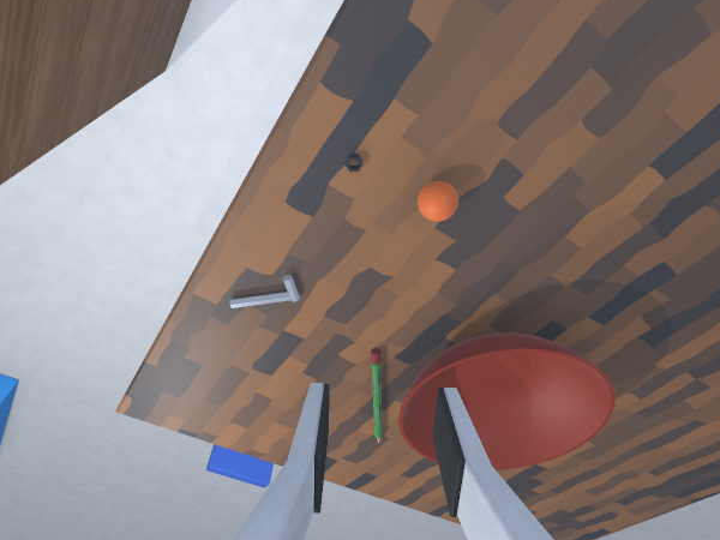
Please report the left/right offset of the ball @ 438,201 from the gripper. Measure in millimetres.
=> 40 to the right
From the tips of the fingers, how far forward along the approach axis is the pen @ 377,393? Measure in millimetres. Just the number.
=> 233
How far are you from the bowl @ 513,397? Measure from the fingertips. Measure in millimetres. Just the number.
=> 320
The hex key @ 269,298 is on the left or the right of the end effector?
=> left
how far do my fingers have to go to hit the nut @ 354,167, each way
Measure in millimetres.
=> 10 to the left, 52 up, 167 forward
